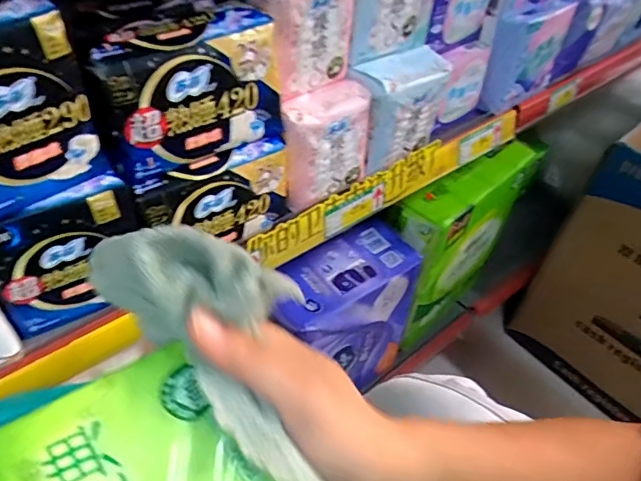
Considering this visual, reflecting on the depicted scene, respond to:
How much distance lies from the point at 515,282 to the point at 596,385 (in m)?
0.29

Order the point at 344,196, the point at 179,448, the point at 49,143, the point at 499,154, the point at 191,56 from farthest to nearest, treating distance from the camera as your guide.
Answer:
the point at 499,154, the point at 344,196, the point at 191,56, the point at 49,143, the point at 179,448

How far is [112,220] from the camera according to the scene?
1.141 feet

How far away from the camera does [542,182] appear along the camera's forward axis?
3.624ft

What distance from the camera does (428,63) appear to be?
484 mm

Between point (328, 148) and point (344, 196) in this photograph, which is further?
point (344, 196)

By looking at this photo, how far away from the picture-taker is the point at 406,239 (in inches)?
25.65

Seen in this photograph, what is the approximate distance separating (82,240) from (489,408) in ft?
1.07

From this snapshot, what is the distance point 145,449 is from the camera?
189 millimetres

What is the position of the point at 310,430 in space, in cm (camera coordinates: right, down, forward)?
(-0.4, 8.1, 20.5)

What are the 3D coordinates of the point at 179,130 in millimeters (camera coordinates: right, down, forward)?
(-105, -83, 360)

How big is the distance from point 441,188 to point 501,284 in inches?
22.00

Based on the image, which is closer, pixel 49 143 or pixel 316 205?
pixel 49 143

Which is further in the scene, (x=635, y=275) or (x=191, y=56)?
(x=635, y=275)

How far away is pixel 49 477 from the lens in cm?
17.7

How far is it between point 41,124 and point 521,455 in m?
0.34

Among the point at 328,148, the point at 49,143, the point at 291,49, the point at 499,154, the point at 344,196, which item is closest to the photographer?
the point at 49,143

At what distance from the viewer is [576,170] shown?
106.3 centimetres

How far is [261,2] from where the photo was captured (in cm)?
38.3

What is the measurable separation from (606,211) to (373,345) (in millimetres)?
414

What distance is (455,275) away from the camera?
78.7 cm

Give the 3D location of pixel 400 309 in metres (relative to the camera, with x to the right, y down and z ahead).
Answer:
(0.116, 0.099, 0.698)

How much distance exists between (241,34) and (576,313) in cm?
81.5
